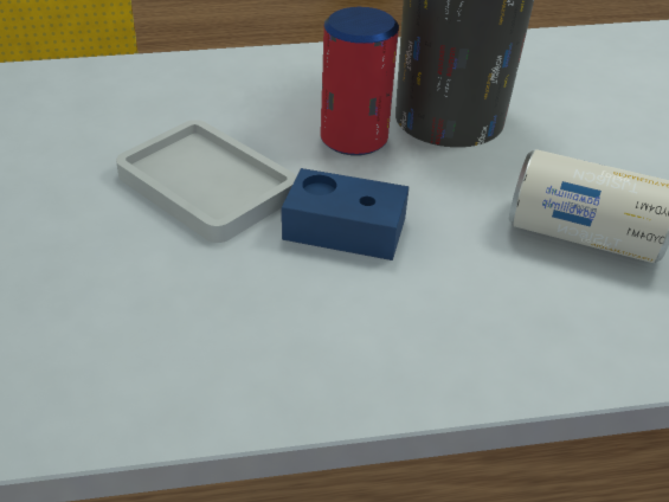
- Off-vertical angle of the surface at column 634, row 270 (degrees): 90°
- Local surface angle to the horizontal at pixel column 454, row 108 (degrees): 88°
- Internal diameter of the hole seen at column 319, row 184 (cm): 2.9 centimetres
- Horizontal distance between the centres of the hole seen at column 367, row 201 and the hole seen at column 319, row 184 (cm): 4.5 centimetres
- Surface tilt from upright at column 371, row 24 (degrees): 90°
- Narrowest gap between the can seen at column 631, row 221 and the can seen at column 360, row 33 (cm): 13.9 centimetres
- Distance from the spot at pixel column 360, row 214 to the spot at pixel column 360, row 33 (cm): 16.4 centimetres
